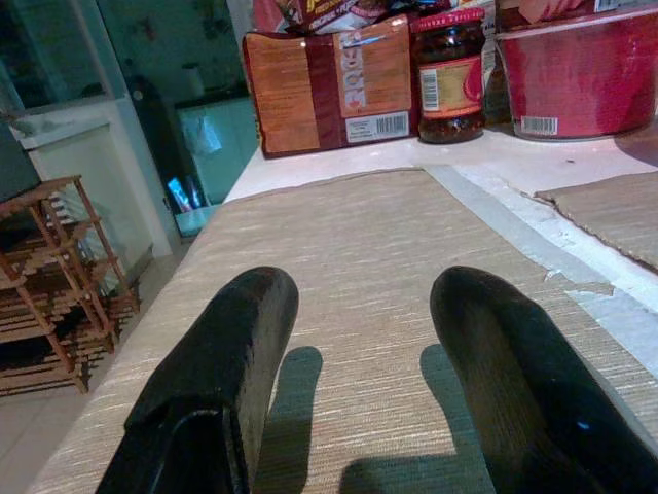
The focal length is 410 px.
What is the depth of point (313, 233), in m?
0.256
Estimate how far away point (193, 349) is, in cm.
6.8
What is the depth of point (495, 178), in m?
0.287
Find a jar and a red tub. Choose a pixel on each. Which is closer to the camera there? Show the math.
Jar: at (448, 41), depth ≈ 35.4 cm
Red tub: at (581, 74), depth ≈ 30.6 cm
Comparison: 30.6 < 35.4
Answer: red tub
